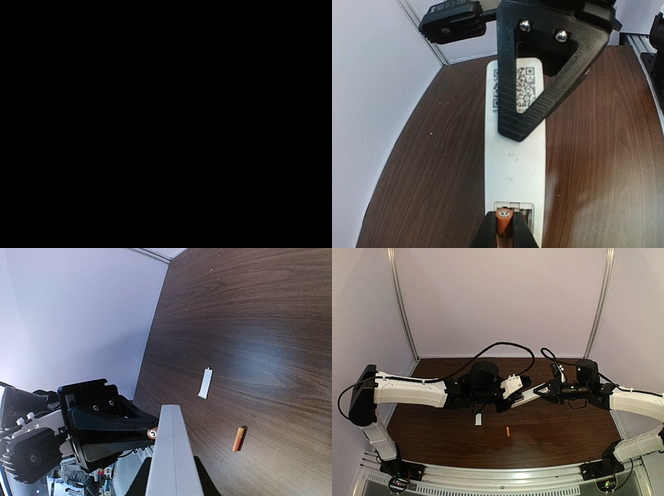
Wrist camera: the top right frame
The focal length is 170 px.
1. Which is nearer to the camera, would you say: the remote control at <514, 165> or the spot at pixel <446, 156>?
The remote control at <514, 165>.
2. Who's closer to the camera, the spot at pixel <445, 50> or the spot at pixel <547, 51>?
The spot at pixel <547, 51>.
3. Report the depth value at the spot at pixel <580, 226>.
0.214 m.
